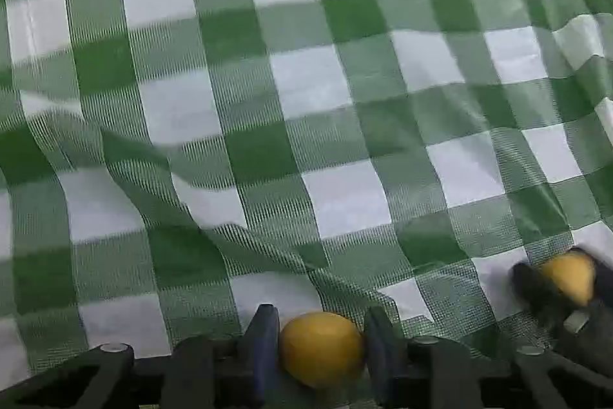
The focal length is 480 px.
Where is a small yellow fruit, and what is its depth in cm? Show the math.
Location: (320, 344)
Endpoints: (314, 312), (329, 387)
Span in the image = √((329 − 314)² + (387 − 312)²) = 76 px
True span ≈ 2.2 cm
Depth = focal length × true span / span in the image = 480 × 2.2 / 76 = 13.9 cm
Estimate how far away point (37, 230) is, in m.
0.168
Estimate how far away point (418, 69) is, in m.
0.220
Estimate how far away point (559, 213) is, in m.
0.214
